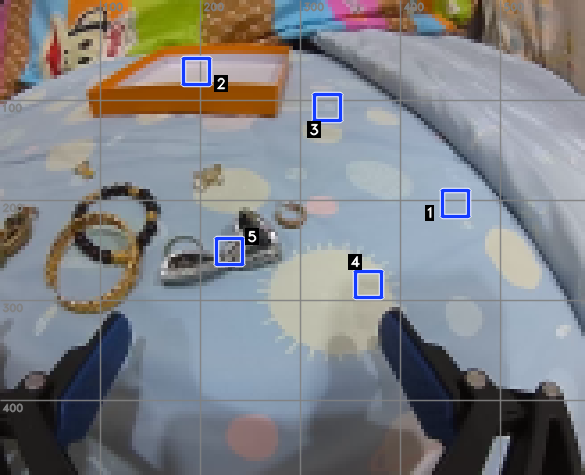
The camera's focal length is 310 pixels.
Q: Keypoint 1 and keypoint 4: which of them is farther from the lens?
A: Keypoint 1.
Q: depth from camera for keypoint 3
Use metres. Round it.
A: 0.30 m.
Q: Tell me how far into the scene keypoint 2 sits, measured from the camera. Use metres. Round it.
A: 0.38 m.
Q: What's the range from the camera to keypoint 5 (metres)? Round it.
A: 0.15 m.
